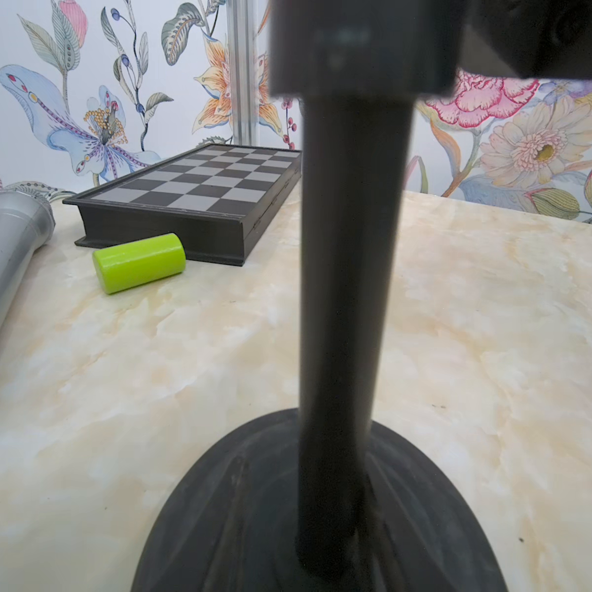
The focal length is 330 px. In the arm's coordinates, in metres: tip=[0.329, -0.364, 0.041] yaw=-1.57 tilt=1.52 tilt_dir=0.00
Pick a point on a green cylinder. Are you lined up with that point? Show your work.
Green cylinder: pixel (131, 264)
Going straight down, the gripper lands at: (298, 551)
Gap right in the picture ≈ -0.118 m
Gap up in the picture ≈ 0.151 m
Picture right, in the arm's axes = (cos(yaw), sin(yaw)) = (cos(-1.57), sin(-1.57)) = (0.001, -1.000)
Picture up, in the arm's axes = (-sin(yaw), cos(yaw)) = (1.000, 0.001)
Move = gap right × picture right + gap up × picture up = -0.118 × (0.001, -1.000) + 0.151 × (1.000, 0.001) = (0.151, 0.118) m
Target = tip + move = (0.329, -0.364) + (0.151, 0.118) = (0.480, -0.246) m
Distance to move = √(0.151² + 0.118²) = 0.192 m
Lined up (within 0.02 m)? 0.192 ≥ 0.02, so no
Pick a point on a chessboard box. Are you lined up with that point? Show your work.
Chessboard box: pixel (220, 235)
Going straight down, the gripper lands at: (298, 551)
Gap right in the picture ≈ -0.067 m
Gap up in the picture ≈ 0.202 m
Picture right, in the arm's axes = (cos(yaw), sin(yaw)) = (cos(-1.57), sin(-1.57)) = (0.001, -1.000)
Picture up, in the arm's axes = (-sin(yaw), cos(yaw)) = (1.000, 0.001)
Move = gap right × picture right + gap up × picture up = -0.067 × (0.001, -1.000) + 0.202 × (1.000, 0.001) = (0.202, 0.067) m
Target = tip + move = (0.329, -0.364) + (0.202, 0.067) = (0.531, -0.297) m
Distance to move = √(0.202² + 0.067²) = 0.213 m
Lined up (within 0.02 m)? 0.213 ≥ 0.02, so no
